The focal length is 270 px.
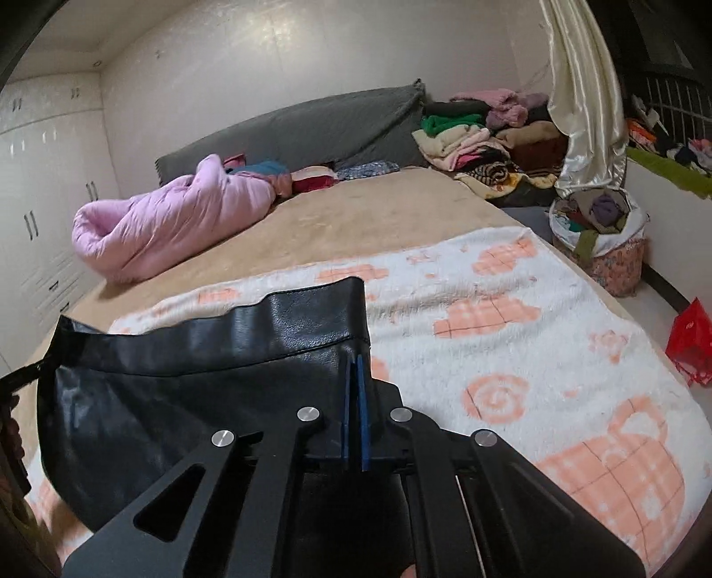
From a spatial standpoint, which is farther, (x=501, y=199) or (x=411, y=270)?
(x=501, y=199)

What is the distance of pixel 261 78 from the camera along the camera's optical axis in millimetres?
1518

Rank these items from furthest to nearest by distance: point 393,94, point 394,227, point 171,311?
point 393,94 > point 394,227 > point 171,311

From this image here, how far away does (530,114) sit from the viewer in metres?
1.04

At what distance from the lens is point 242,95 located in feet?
5.19

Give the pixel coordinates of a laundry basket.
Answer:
[601, 240]

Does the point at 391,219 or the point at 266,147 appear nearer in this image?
the point at 391,219

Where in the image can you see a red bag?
[690,338]

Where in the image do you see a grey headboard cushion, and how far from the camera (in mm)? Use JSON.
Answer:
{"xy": [303, 129], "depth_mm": 1618}

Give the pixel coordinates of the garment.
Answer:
(223, 369)

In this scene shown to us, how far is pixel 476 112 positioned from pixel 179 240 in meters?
1.57

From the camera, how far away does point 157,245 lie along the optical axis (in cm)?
78.9

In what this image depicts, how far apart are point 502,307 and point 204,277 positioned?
0.70 metres

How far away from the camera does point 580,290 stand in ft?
1.00

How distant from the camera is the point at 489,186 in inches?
46.24

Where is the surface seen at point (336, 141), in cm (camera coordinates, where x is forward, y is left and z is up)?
(163.0, 11.9, 101.0)

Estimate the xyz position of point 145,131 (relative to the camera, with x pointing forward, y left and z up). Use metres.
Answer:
(1.616, 1.917, 1.475)

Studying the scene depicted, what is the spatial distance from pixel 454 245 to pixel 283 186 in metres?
1.09

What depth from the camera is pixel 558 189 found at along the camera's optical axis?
1.07 metres

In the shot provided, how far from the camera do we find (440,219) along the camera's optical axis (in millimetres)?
679

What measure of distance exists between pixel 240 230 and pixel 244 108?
138.6cm

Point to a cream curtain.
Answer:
[583,102]
